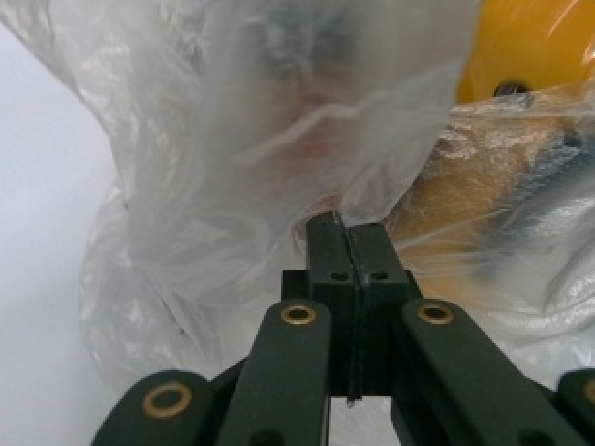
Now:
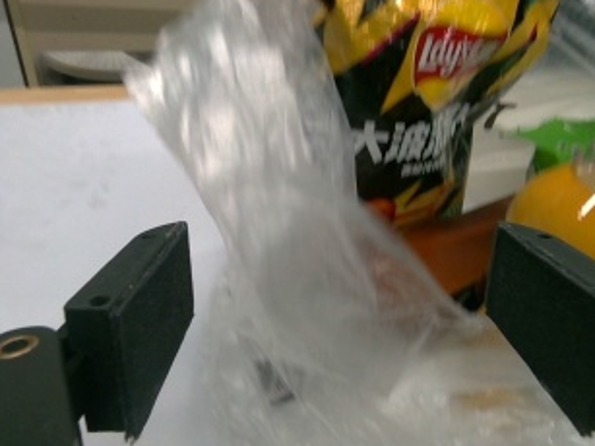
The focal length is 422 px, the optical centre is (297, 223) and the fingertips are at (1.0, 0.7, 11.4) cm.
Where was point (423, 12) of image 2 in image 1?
out of view
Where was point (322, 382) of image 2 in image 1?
[231, 317]
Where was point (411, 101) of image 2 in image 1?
out of view
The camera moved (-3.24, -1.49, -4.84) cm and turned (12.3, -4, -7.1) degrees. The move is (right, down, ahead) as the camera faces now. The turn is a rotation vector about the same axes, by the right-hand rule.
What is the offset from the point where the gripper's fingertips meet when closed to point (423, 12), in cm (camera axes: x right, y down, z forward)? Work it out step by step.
Same point in image 1: out of view, so can't triangulate
Depth by eye ≈ 18.2 cm
Right of the camera = (x - centre x) · depth / focal length = (423 - 297) · 18.2 / 422 = 5.4 cm
Down from the camera = (y - centre y) · depth / focal length = (12 - 223) · 18.2 / 422 = -9.1 cm
From the fingertips = (right, down, depth) - fingertips = (5.4, -9.1, 18.2) - (1.0, 0.7, 11.4) = (4.4, -9.8, 6.8) cm
Is that point where the fingertips would close? no
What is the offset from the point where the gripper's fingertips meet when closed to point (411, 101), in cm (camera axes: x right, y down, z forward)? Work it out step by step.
Same point in image 1: out of view, so can't triangulate
Depth by eye ≈ 19.9 cm
Right of the camera = (x - centre x) · depth / focal length = (411 - 297) · 19.9 / 422 = 5.4 cm
Down from the camera = (y - centre y) · depth / focal length = (101 - 223) · 19.9 / 422 = -5.8 cm
From the fingertips = (right, down, depth) - fingertips = (5.4, -5.8, 19.9) - (1.0, 0.7, 11.4) = (4.4, -6.5, 8.5) cm
Is that point where the fingertips would close? no
